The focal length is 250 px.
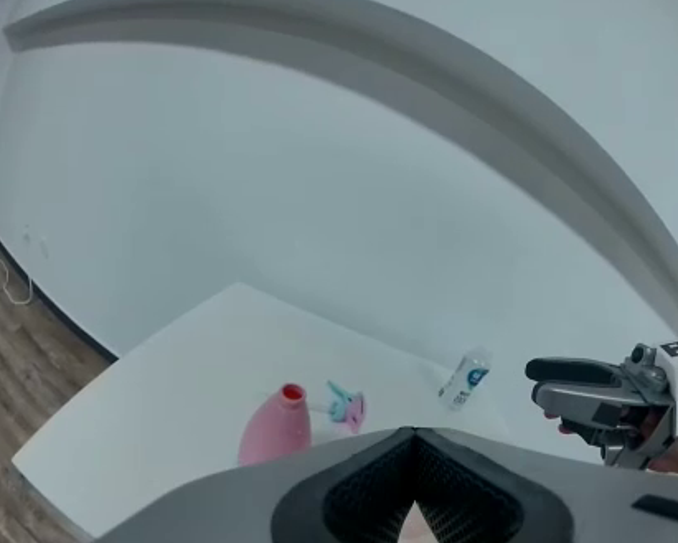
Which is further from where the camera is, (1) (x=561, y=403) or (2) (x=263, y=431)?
(2) (x=263, y=431)

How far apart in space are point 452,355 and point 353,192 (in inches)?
22.33

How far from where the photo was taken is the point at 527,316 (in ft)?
2.01

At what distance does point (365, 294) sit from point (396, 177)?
0.33 metres

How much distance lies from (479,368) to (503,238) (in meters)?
0.38

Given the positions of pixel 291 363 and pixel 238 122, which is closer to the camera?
pixel 291 363

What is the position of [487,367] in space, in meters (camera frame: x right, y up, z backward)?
(0.314, -0.206, -0.446)

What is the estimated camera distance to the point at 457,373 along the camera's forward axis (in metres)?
0.48

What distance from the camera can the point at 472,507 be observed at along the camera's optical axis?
50 mm

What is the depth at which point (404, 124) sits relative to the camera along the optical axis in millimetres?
591

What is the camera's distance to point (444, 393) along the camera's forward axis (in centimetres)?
49.6

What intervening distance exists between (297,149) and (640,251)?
115.5 centimetres

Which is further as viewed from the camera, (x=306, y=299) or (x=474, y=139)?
(x=306, y=299)

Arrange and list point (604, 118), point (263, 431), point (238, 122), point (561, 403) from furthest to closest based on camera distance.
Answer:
point (238, 122), point (604, 118), point (263, 431), point (561, 403)

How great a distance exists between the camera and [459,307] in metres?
0.66

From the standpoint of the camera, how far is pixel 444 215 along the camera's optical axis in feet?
2.02

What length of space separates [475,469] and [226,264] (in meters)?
0.83

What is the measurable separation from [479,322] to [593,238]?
1.523 ft

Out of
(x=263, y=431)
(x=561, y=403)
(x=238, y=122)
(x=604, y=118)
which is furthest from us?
(x=238, y=122)

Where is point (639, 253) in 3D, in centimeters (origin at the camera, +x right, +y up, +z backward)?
(99.3, 11.4, -46.5)

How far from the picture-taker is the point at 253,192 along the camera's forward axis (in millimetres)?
715

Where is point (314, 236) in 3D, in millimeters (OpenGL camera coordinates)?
(-68, 94, -704)

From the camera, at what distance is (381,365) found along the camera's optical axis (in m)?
0.58
